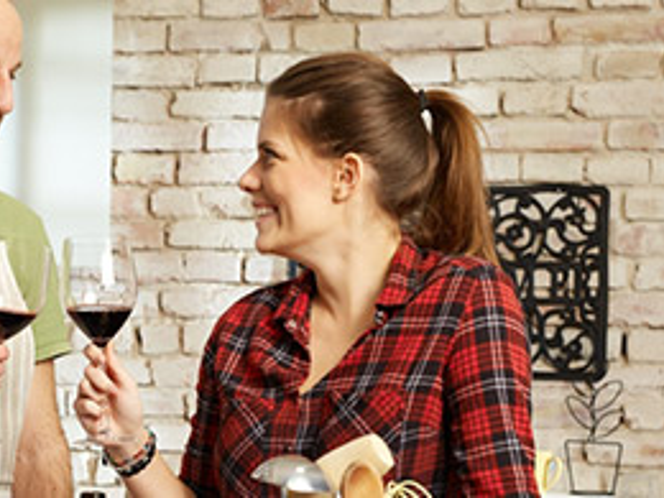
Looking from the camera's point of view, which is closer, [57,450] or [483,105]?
[57,450]

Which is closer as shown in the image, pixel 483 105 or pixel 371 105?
pixel 371 105

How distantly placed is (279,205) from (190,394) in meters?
1.74

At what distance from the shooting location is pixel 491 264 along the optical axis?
197 centimetres

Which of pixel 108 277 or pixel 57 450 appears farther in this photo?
pixel 57 450

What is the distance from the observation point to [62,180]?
360cm

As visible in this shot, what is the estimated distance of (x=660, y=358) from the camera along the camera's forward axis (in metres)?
3.52

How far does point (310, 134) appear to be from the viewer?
195 centimetres

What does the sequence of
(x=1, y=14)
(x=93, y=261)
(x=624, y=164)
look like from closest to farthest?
(x=93, y=261) → (x=1, y=14) → (x=624, y=164)

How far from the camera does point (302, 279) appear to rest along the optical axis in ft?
6.73

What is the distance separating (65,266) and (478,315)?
1.54 ft

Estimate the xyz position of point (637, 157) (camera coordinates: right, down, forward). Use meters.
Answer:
(0.64, -0.19, 3.50)

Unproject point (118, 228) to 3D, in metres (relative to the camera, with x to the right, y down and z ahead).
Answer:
(-0.48, -0.05, 3.65)

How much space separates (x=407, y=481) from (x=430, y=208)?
1.48 feet

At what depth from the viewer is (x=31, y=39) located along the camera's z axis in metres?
3.62

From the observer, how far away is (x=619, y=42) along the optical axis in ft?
11.5

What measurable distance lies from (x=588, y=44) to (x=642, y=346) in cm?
65

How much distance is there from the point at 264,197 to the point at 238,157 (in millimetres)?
1661

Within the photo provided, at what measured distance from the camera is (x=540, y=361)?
3527 mm

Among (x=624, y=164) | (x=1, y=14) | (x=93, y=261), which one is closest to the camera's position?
(x=93, y=261)

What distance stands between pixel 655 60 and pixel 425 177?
1604 mm

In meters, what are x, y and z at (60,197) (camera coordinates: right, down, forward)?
(-0.61, -0.11, 3.60)

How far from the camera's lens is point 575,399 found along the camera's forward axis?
3537mm
